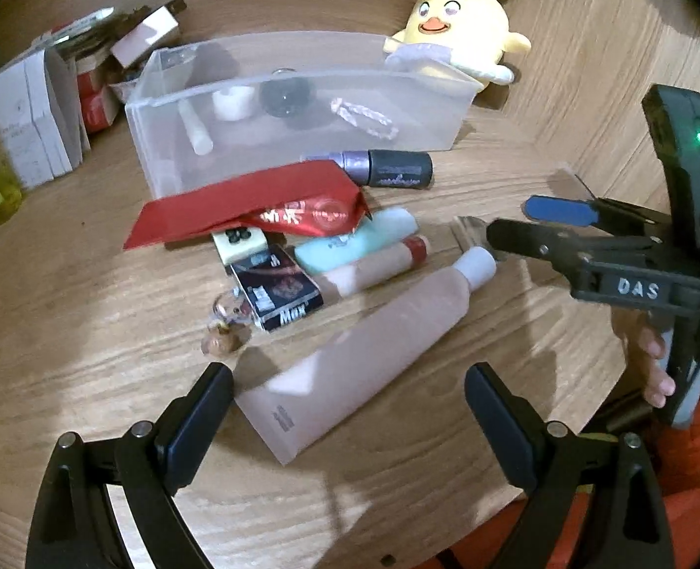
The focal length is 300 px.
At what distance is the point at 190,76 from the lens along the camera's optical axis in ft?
0.710

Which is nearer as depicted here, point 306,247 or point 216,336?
point 216,336

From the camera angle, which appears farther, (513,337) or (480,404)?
(513,337)

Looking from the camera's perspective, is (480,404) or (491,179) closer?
(480,404)

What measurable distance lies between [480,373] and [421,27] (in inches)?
16.27

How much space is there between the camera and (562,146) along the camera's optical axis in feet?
1.000

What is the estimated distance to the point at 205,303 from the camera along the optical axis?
0.464 ft

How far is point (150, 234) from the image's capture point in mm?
130

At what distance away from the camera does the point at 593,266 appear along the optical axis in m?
0.097

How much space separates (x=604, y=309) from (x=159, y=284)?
31.0 cm

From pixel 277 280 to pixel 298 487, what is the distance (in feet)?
0.292

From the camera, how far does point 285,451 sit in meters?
0.106

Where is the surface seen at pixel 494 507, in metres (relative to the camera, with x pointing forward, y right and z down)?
(0.101, 0.068, 0.104)

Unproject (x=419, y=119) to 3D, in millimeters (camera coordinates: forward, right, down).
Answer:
(212, 55, -131)

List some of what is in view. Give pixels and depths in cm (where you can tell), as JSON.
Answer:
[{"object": "desk", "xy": [79, 329]}, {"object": "pink tube", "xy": [365, 354], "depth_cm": 12.6}]

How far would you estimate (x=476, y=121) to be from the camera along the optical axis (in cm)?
32.3

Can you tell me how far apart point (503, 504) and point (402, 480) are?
2.17 inches

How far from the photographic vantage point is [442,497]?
0.104 metres
